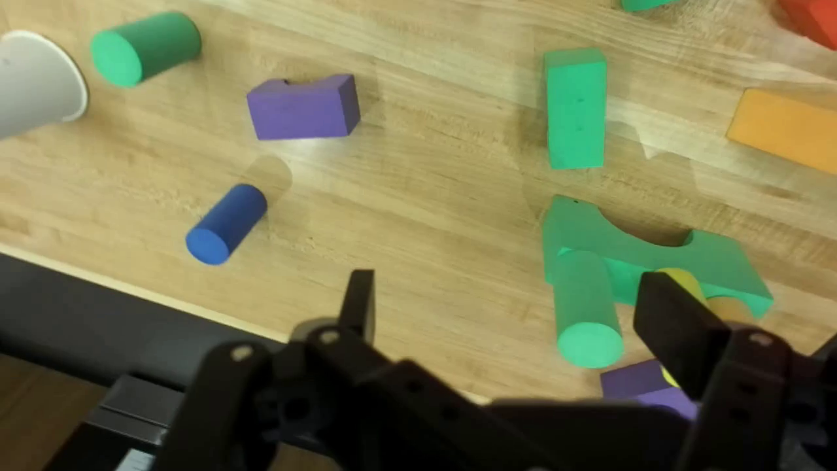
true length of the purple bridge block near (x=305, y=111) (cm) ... 8.2
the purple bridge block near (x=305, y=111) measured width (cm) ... 4.0
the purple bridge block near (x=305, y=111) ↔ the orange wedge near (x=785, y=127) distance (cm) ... 33.0
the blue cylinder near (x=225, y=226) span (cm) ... 8.5
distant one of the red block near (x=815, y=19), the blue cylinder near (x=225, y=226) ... blue cylinder
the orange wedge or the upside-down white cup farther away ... upside-down white cup
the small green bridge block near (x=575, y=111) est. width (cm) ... 3.8
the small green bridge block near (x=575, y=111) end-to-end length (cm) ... 8.1
